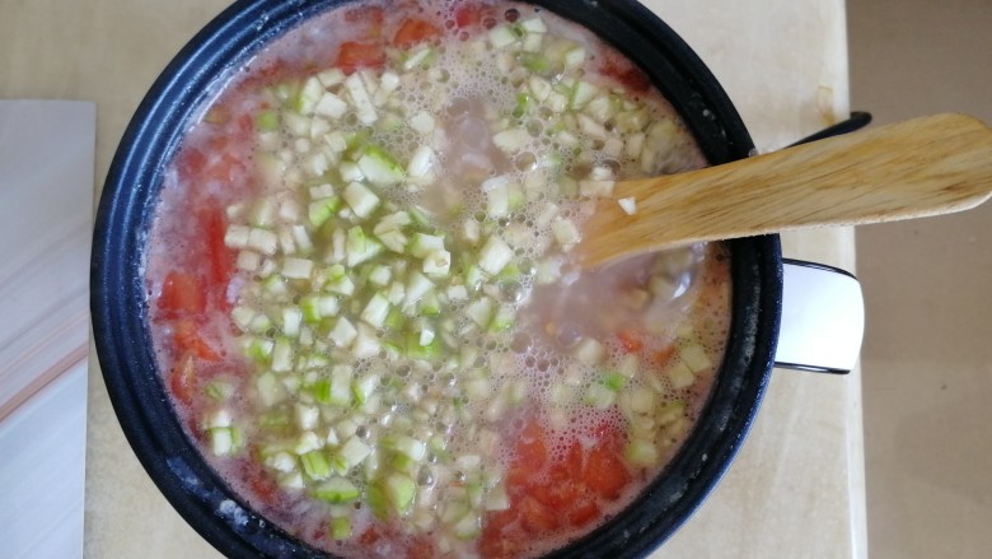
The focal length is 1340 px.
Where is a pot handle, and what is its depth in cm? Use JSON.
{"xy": [819, 318], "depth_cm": 46.9}
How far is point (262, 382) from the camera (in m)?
0.49
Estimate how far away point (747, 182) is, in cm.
44.4
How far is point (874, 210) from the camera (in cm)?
40.7
